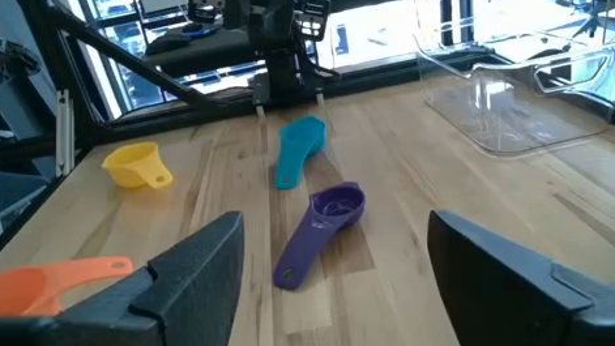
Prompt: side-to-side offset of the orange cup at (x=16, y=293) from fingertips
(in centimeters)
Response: 23 cm left.

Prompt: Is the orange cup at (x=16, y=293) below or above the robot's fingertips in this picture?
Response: Below.

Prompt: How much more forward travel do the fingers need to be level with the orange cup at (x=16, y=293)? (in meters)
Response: ~0.17 m.

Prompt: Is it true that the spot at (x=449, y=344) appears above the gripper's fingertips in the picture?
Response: No.

